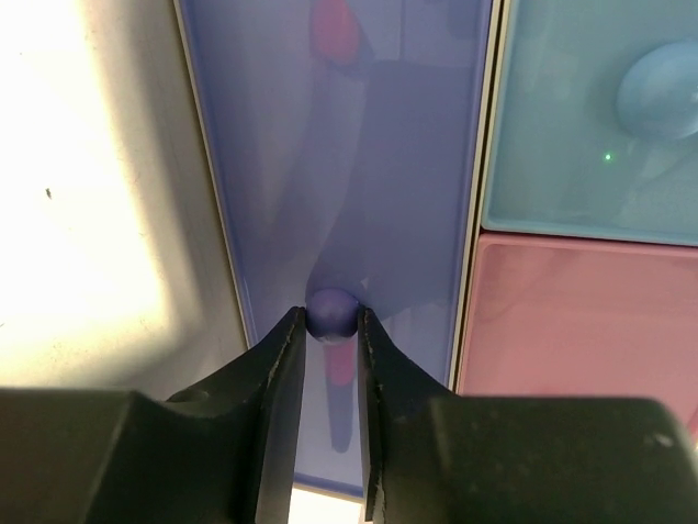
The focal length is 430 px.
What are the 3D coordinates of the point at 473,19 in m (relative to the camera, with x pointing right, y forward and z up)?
(0.028, 0.097, 0.055)

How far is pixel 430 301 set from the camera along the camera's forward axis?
0.135 meters

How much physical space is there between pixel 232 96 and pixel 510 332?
108 mm

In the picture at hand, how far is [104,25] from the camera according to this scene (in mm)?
89

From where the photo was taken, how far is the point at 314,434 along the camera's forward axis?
179mm

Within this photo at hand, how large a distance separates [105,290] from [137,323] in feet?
0.048

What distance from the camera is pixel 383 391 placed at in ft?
0.255

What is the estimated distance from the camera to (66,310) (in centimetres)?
8.5

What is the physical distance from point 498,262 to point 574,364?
4.9 centimetres

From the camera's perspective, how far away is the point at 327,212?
12.6 centimetres

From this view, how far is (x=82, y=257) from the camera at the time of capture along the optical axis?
0.089 metres

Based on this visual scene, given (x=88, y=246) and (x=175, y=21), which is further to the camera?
(x=175, y=21)

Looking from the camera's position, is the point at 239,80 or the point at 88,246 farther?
the point at 239,80

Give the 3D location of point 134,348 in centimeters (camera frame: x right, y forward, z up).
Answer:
(-5.3, 10.6, -2.2)

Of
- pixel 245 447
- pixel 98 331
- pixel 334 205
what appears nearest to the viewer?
pixel 245 447

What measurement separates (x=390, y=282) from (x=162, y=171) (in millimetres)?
72

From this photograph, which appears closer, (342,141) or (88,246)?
(88,246)

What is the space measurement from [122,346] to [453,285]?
0.299 ft

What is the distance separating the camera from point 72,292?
87 millimetres

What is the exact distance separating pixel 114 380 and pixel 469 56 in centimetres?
11.3

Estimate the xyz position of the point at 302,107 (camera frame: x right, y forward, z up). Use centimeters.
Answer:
(-1.2, 11.1, 4.0)

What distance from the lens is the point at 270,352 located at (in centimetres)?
10.1

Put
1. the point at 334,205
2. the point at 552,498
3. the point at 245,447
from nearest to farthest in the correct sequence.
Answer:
the point at 552,498 < the point at 245,447 < the point at 334,205
